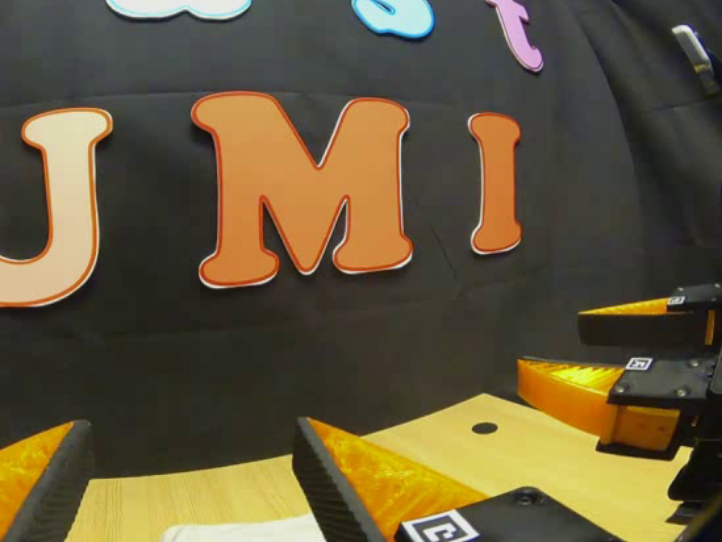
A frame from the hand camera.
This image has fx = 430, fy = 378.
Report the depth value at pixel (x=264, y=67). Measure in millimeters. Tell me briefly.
The photo places pixel (x=264, y=67) at a depth of 494 millimeters.

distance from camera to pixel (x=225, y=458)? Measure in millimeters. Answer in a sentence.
From the viewpoint of this photo, pixel (x=225, y=458) is 572 millimeters away.

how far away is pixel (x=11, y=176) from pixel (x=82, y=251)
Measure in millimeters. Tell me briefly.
The Euclidean distance from pixel (x=82, y=251) to pixel (x=11, y=176) measures 143 millimeters.

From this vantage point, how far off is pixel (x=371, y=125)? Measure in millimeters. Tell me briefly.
The z-distance from the camera to pixel (x=371, y=125) is 591 millimeters.

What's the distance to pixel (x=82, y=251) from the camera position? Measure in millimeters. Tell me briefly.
The range from the camera to pixel (x=82, y=251) is 415 millimeters.

